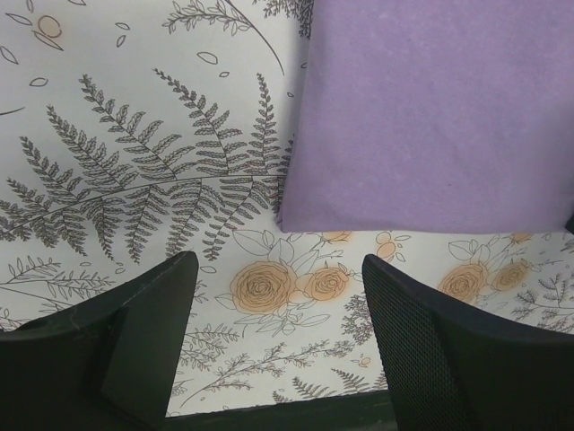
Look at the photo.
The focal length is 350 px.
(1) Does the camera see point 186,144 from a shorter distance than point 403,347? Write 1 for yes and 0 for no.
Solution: 0
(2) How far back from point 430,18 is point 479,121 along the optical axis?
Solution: 26 mm
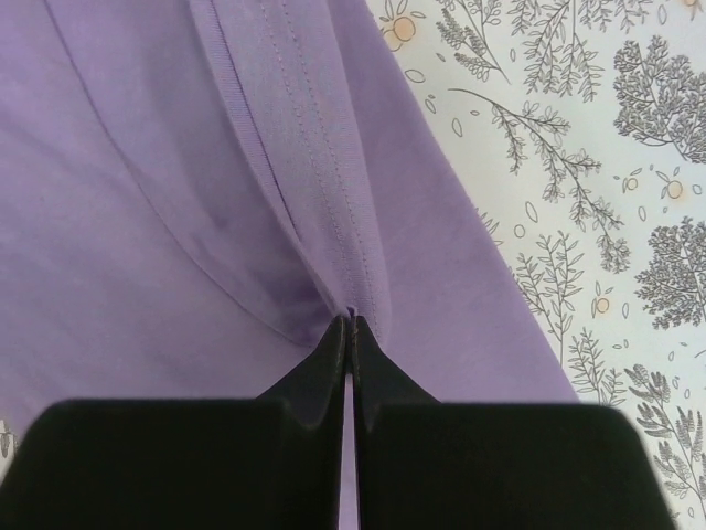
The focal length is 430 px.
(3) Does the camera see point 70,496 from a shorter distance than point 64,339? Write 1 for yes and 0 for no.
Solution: 1
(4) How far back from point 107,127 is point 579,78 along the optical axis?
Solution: 43 mm
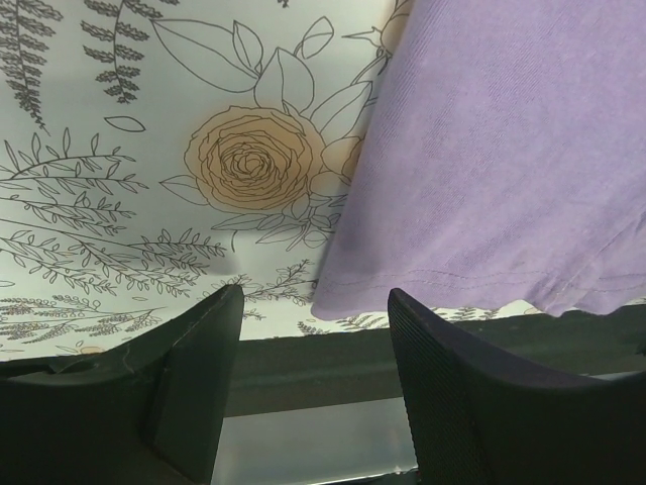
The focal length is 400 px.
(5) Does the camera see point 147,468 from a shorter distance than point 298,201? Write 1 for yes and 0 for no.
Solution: 1
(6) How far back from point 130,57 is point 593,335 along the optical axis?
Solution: 185 mm
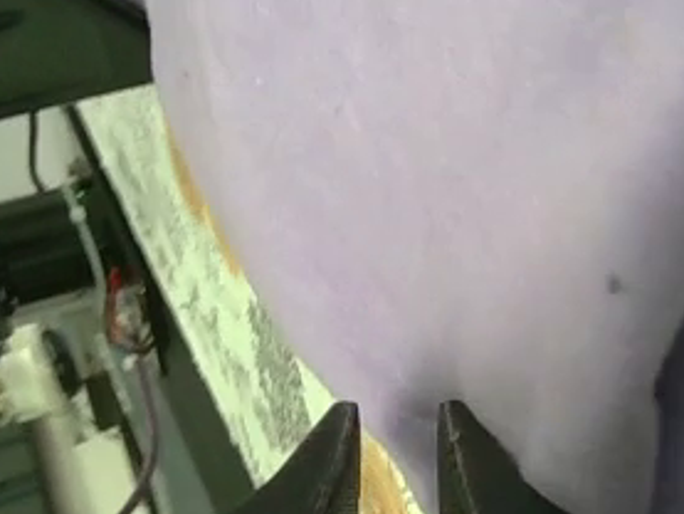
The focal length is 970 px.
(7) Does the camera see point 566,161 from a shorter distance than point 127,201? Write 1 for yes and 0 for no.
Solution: 1
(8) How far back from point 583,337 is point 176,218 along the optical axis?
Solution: 262 mm
